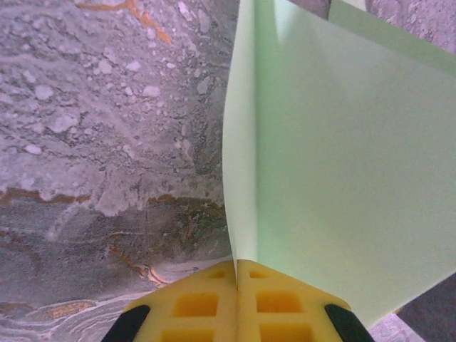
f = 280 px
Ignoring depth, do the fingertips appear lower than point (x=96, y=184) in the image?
yes
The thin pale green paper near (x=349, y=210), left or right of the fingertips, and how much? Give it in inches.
1.6 inches to the right
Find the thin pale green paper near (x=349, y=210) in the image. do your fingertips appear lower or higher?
lower
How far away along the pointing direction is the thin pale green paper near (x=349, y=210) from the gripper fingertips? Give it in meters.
0.015 meters
